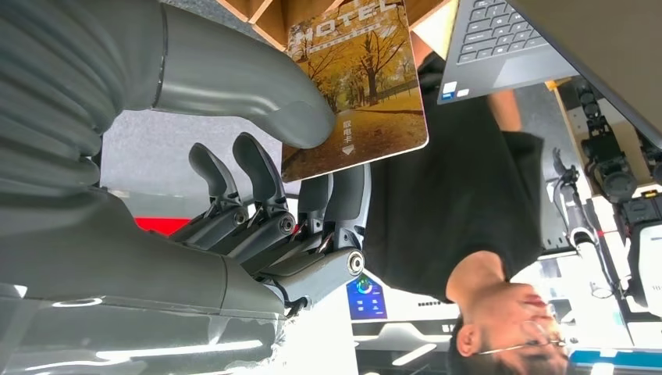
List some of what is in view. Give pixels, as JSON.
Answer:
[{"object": "card", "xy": [360, 83]}]

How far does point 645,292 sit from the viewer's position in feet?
4.169
